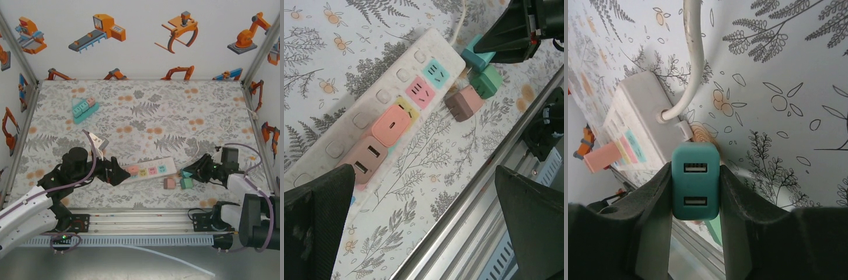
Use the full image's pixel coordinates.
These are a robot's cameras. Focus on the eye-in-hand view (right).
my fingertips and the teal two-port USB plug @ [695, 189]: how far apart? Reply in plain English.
The gap between the jaw tips and the teal two-port USB plug @ [695, 189] is about 29 millimetres.
